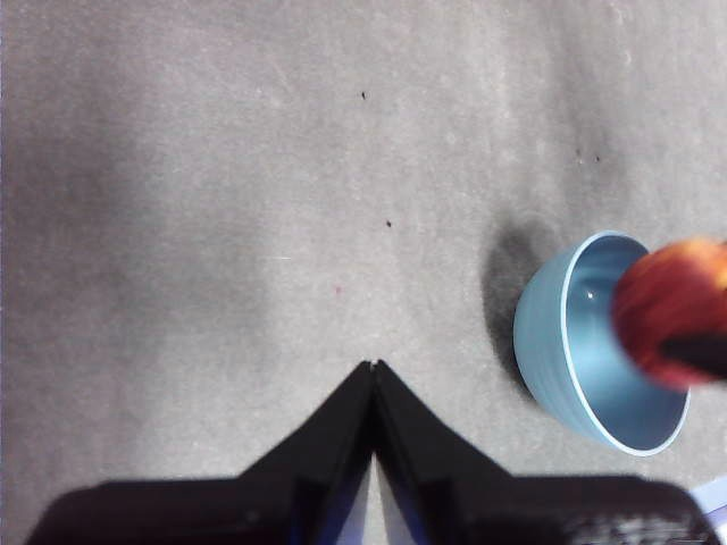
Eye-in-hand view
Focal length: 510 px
How far must I push the gripper forward so the fingertips line up with the bowl at (579, 352) in meters? Round it. 0.19
Align with the bowl at (579, 352): left or right? right
